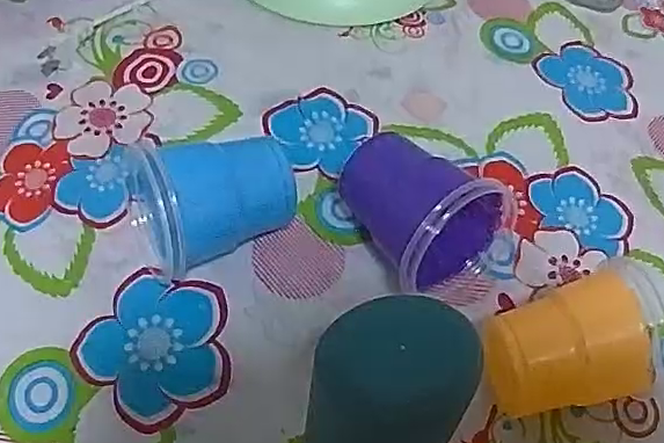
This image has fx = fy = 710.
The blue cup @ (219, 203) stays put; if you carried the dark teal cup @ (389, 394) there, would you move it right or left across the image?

left

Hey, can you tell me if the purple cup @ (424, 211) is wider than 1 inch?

yes

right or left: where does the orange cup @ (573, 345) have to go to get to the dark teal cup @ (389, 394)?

left

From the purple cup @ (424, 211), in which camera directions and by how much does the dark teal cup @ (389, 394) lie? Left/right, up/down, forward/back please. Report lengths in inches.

1.1 inches left, then 3.0 inches down, then 3.8 inches back

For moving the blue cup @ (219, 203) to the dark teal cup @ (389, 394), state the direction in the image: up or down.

down

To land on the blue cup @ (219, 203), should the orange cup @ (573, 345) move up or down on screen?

up

